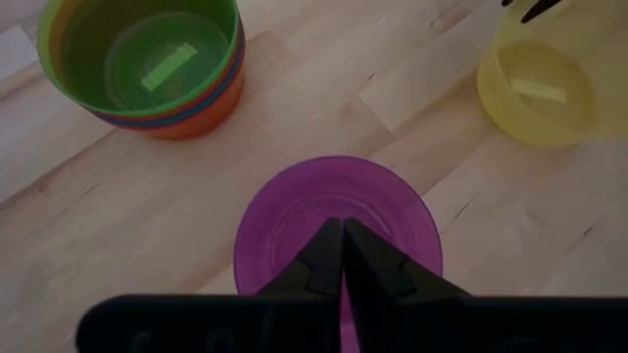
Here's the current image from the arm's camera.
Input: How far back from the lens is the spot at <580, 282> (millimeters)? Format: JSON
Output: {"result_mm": 240}
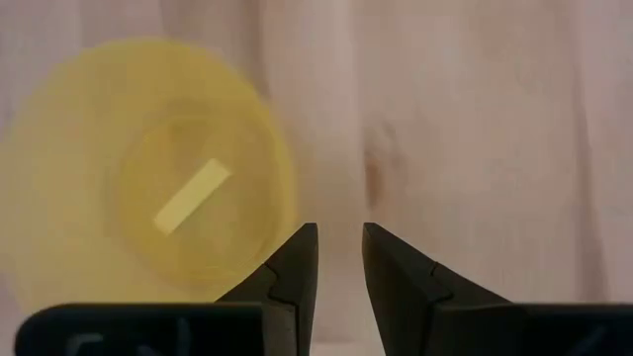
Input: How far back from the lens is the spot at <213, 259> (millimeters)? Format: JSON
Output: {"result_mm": 151}
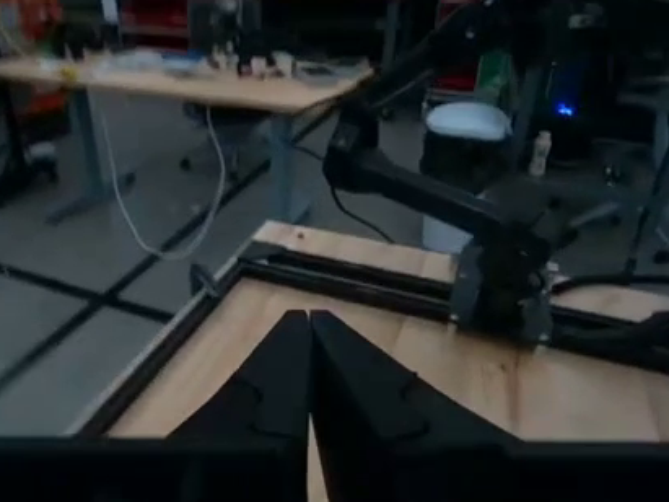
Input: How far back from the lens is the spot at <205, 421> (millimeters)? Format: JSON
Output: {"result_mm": 62}
